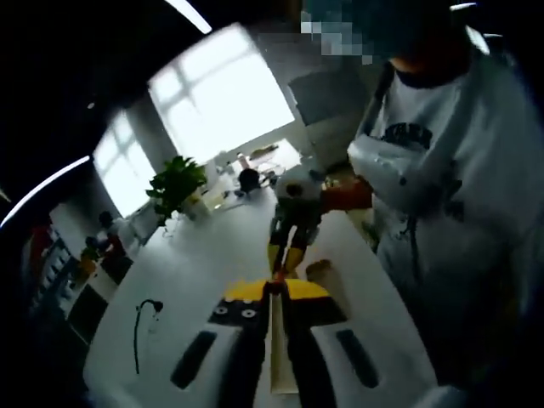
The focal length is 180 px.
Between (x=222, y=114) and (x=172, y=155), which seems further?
(x=172, y=155)

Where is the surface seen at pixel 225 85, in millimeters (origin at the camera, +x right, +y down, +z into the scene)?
(-691, -1567, 1944)

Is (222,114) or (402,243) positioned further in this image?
(222,114)

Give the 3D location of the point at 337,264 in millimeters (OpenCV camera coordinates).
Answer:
(117, 122, 320)

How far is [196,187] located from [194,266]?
0.532 metres

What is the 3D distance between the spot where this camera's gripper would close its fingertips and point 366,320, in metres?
0.200

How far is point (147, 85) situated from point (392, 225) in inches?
130.10

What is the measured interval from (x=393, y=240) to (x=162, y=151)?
3.036 meters

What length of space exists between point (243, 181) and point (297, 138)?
166.6 centimetres

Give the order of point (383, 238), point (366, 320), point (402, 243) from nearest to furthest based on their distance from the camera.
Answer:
point (366, 320), point (402, 243), point (383, 238)

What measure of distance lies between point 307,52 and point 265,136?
1.353 meters

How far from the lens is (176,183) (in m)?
0.858

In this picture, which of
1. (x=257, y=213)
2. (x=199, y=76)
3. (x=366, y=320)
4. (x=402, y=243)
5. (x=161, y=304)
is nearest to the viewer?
(x=366, y=320)

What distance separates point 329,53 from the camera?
168.2 centimetres

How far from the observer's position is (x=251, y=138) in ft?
7.636

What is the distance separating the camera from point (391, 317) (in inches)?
7.06

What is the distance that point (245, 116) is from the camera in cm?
217.3

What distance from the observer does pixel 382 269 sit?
260mm

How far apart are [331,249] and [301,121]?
217.8 centimetres

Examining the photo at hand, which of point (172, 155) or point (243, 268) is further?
point (172, 155)

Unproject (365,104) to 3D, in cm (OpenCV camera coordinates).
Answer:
(114.4, -127.8, 185.7)

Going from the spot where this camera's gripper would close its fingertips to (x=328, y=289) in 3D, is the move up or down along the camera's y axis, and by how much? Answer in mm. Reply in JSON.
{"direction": "down", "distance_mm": 104}

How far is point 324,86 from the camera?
174.1cm

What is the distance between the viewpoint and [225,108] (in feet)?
6.909

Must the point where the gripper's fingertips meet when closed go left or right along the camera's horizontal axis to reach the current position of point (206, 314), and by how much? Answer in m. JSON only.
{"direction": "left", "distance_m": 0.159}

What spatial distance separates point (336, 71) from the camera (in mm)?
1648

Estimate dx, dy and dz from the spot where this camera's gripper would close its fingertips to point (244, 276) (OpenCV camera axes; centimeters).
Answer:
(-7.6, 12.8, 27.3)
